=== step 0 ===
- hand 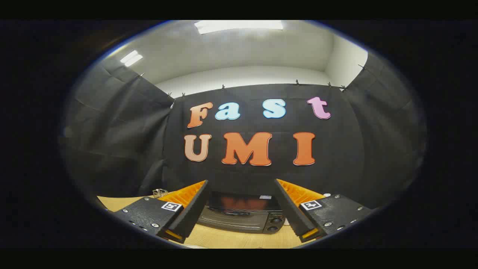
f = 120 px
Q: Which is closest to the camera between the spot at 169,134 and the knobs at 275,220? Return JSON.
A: {"estimate": "knobs at 275,220"}
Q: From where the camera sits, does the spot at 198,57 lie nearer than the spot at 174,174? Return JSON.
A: {"estimate": false}
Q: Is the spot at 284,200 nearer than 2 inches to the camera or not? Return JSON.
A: {"estimate": false}
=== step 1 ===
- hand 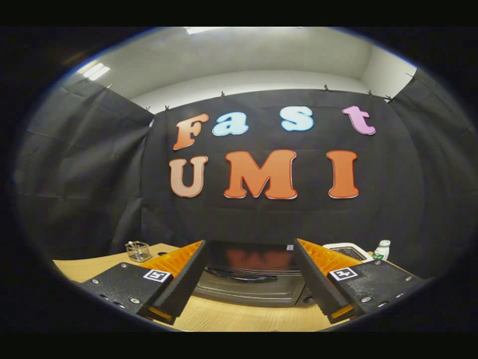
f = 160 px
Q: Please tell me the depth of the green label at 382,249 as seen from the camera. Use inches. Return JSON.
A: {"estimate_in": 12.1}
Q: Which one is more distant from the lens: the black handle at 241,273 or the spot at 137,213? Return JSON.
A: {"estimate": "spot at 137,213"}
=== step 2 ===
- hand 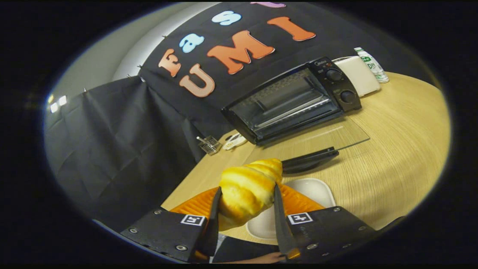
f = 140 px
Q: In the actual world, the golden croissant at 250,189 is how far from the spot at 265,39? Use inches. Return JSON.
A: {"estimate_in": 33.7}
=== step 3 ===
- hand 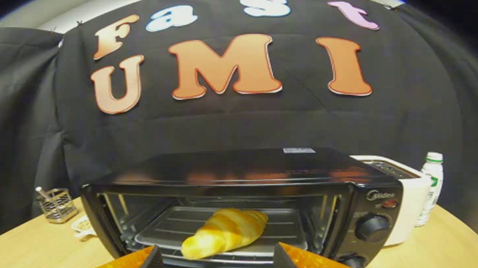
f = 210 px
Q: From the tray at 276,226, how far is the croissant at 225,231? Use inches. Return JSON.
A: {"estimate_in": 4.1}
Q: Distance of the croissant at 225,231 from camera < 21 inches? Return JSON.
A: {"estimate": true}
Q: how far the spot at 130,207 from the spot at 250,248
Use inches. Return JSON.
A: {"estimate_in": 7.0}
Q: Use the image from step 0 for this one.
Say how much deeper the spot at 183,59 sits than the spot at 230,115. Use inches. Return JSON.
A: {"estimate_in": 27.5}
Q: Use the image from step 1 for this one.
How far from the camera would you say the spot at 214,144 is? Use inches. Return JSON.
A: {"estimate_in": 36.9}
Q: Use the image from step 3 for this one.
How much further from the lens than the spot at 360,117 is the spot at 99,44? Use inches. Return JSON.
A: {"estimate_in": 4.5}
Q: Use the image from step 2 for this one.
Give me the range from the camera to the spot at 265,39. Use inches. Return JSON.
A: {"estimate_in": 24.0}
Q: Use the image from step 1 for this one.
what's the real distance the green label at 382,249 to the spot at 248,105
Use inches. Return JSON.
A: {"estimate_in": 42.5}
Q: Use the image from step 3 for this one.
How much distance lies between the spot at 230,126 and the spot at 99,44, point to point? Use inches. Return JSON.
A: {"estimate_in": 30.1}
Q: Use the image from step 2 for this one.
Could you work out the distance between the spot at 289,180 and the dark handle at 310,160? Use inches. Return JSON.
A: {"estimate_in": 2.9}
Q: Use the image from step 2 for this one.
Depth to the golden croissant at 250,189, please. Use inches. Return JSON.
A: {"estimate_in": 4.8}
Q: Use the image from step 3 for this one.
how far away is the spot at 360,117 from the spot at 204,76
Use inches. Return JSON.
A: {"estimate_in": 21.5}
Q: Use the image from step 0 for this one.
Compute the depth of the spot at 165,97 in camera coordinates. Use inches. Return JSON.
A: {"estimate_in": 43.9}
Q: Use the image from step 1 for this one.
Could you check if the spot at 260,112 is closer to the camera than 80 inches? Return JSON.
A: {"estimate": true}
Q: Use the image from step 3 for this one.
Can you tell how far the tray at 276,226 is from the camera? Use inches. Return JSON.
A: {"estimate_in": 11.4}
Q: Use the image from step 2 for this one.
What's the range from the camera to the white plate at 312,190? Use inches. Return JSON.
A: {"estimate_in": 7.7}
